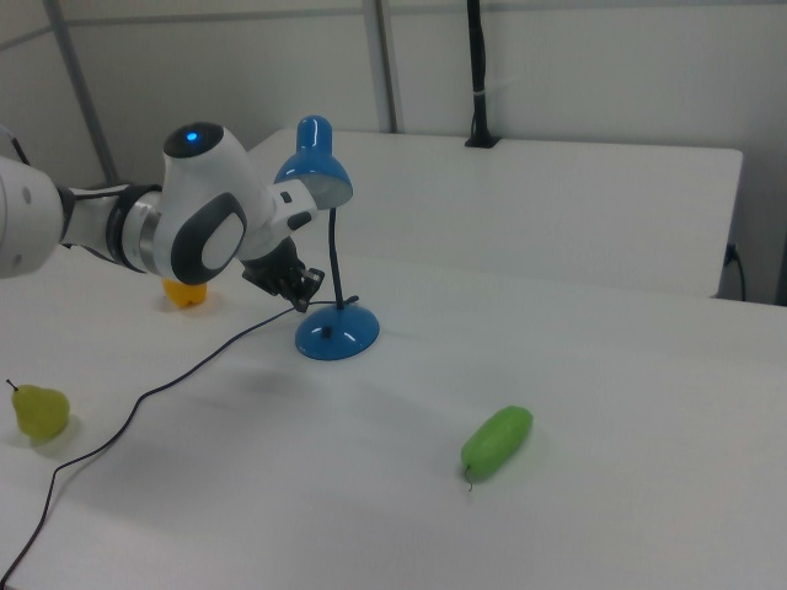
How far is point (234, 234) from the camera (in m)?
0.852
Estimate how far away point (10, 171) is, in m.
0.619
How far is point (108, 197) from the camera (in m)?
0.851
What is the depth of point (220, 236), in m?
0.834
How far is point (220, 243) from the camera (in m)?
0.838
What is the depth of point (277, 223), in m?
0.930
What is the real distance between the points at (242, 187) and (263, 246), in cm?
9.7
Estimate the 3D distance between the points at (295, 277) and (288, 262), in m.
0.035
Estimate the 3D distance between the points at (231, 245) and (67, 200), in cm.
17.8
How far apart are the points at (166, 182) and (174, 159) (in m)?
0.027
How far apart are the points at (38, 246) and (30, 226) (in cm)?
2.1
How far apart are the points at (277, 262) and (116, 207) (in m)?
0.216
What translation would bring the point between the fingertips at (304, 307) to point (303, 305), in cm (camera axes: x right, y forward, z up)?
0.1, -2.1, 0.4
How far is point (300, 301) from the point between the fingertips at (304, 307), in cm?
3.2
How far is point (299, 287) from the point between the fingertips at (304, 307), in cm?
5.2
